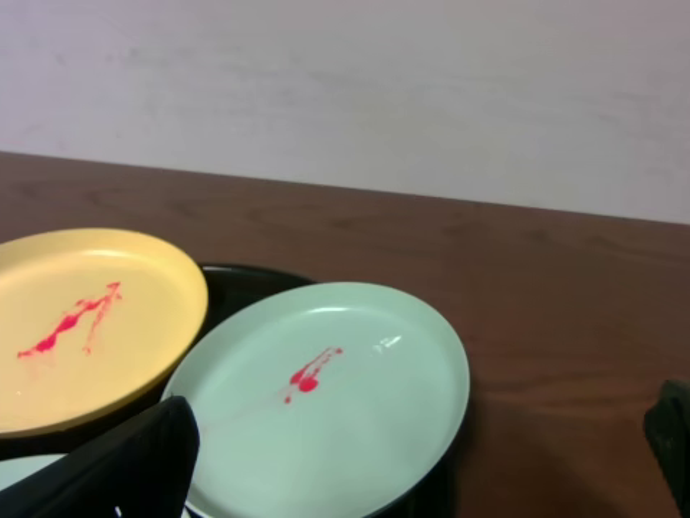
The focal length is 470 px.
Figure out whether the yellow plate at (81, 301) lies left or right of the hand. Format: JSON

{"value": "left"}

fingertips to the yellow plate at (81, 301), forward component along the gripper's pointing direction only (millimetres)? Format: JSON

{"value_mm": 226}

